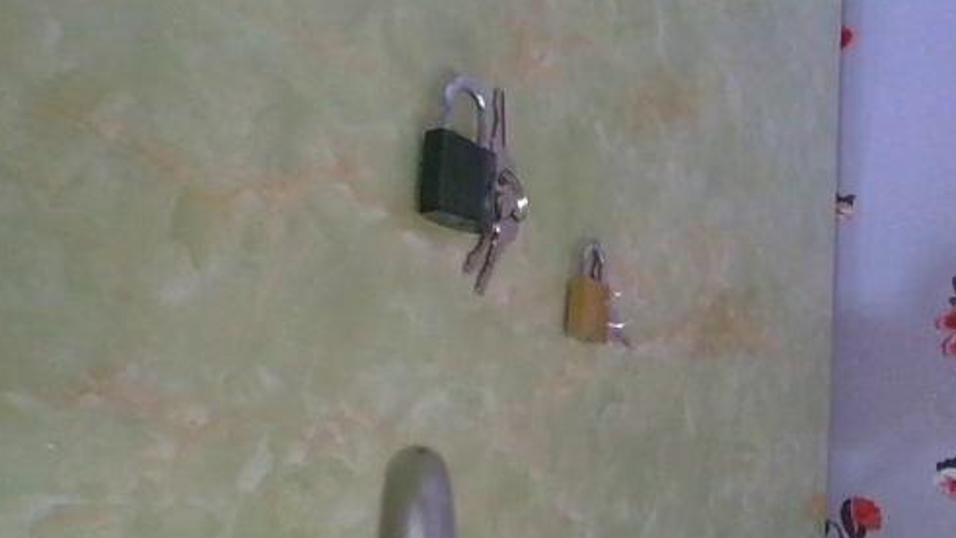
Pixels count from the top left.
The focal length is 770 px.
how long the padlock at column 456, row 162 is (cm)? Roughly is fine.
Approximately 5 centimetres.
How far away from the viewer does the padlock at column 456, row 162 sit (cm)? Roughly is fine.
Approximately 25 centimetres.
